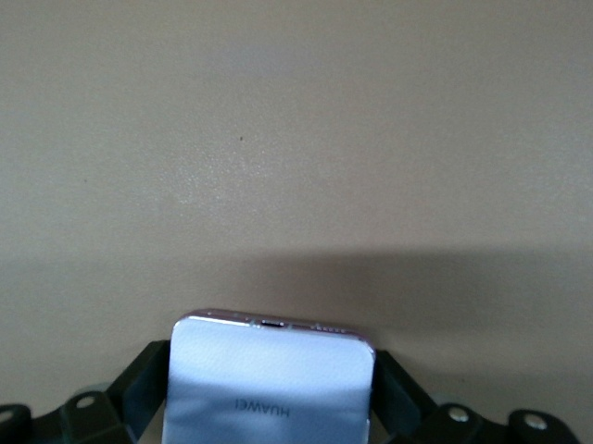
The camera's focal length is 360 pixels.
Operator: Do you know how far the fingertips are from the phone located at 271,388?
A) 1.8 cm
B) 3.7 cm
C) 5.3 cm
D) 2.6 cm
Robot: B)
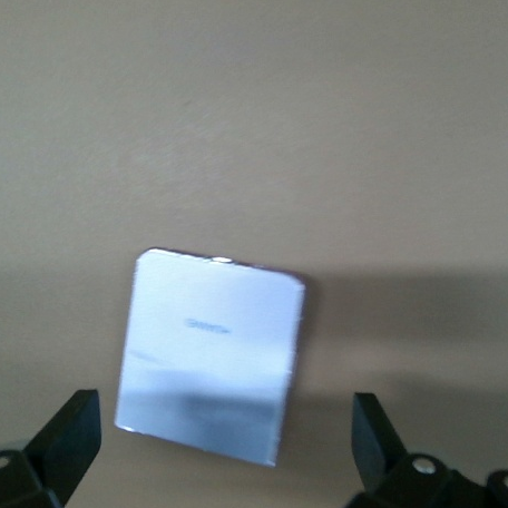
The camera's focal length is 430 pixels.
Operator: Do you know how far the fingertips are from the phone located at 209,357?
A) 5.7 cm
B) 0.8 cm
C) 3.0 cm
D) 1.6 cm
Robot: C)
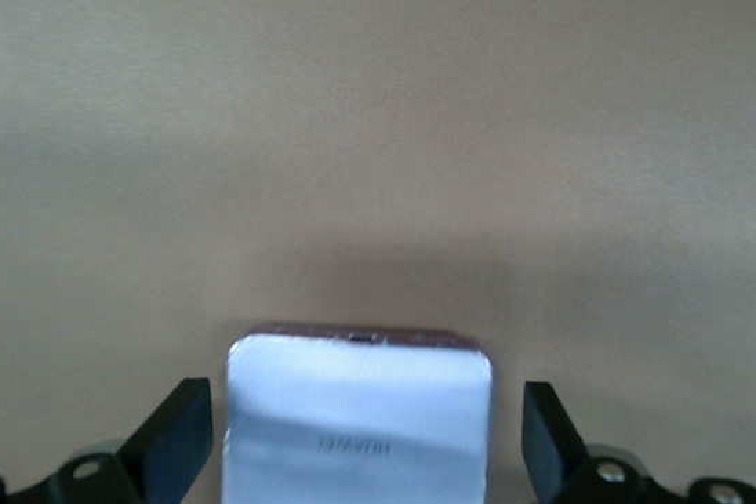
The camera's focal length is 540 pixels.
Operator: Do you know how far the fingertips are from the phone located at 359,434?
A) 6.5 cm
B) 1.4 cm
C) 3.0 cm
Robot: B)
